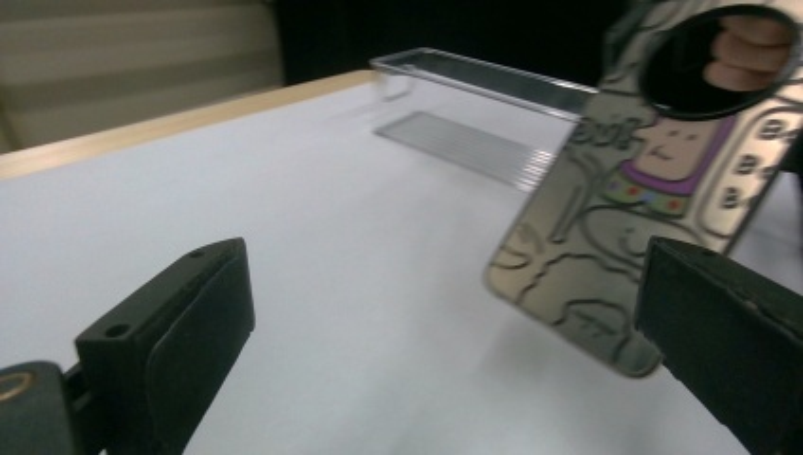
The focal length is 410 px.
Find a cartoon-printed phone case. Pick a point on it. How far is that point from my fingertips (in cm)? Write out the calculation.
Where the fingertips would meet: at (436, 255), depth: about 11.4 cm
Cartoon-printed phone case: at (667, 162), depth: about 17.0 cm
Forward = object depth - fingertip depth = 17.0 - 11.4 = 5.6 cm
Right of the fingertips: about 10.1 cm
Down from the fingertips: about -3.5 cm
Distance = sqrt(forward^2 + right^2 + down^2) = sqrt(5.6^2 + 10.1^2 + (-3.5)^2) = 12.1 cm
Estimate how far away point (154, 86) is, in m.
1.418
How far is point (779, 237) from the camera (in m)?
0.333
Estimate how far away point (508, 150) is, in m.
0.428
